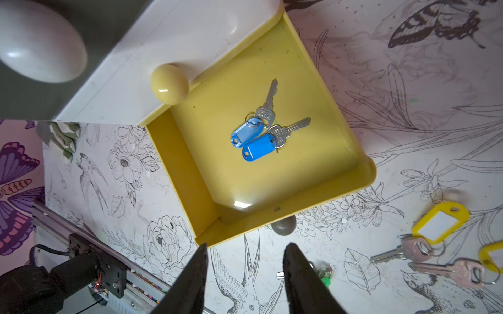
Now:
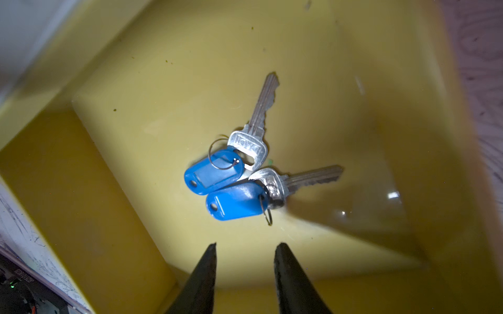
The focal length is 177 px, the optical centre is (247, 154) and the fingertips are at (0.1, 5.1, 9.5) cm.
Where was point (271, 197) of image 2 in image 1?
[278, 141]
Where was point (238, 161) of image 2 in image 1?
[260, 123]
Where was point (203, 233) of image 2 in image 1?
[240, 174]
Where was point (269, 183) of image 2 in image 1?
[276, 133]
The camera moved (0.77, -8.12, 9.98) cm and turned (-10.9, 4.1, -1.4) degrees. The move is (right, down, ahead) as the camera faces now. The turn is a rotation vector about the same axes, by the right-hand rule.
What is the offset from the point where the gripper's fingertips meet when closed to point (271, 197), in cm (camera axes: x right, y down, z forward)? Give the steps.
Same point in image 1: (278, 141)
Lens distortion: small
Corrected for the turn = (278, 141) rotated by (10.9, -4.1, 1.4) degrees = (267, 107)
Disparity in y = 107 - 197 = -90 px
Pixels from centre = 107 - 154 = -47 px
Depth = (focal length · move down - pixels from centre · move ahead) / disparity = (177 · (-8.12) - (-47) · 9.98) / (-90) = (-1437.24 - (-469.06)) / (-90) = -968.18 / (-90) = 10.8 cm
Right of the camera = (x - centre x) · depth / focal length = (271 - 247) · 10.8 / 177 = 1.5 cm
Down from the camera = (y - centre y) · depth / focal length = (197 - 154) · 10.8 / 177 = 2.6 cm
Offset = (right, down, depth) - fingertips = (1.5, 2.6, 10.8) - (0.1, 5.1, 9.5) = (1.4, -2.5, 1.3) cm
Between the fingers? no
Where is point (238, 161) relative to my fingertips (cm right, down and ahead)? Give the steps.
Same point in image 1: (260, 123)
Lens distortion: small
Corrected for the turn = (260, 123) rotated by (10.9, -4.1, 1.4) degrees = (249, 87)
Disparity in y = 87 - 161 = -74 px
Pixels from centre = 87 - 154 = -67 px
Depth = (focal length · move down - pixels from centre · move ahead) / disparity = (177 · (-8.12) - (-67) · 9.98) / (-74) = (-1437.24 - (-668.66)) / (-74) = -768.58 / (-74) = 10.4 cm
Right of the camera = (x - centre x) · depth / focal length = (238 - 247) · 10.4 / 177 = -0.5 cm
Down from the camera = (y - centre y) · depth / focal length = (161 - 154) · 10.4 / 177 = 0.4 cm
Offset = (right, down, depth) - fingertips = (-0.5, 0.4, 10.4) - (0.1, 5.1, 9.5) = (-0.6, -4.7, 0.9) cm
Between the fingers? no
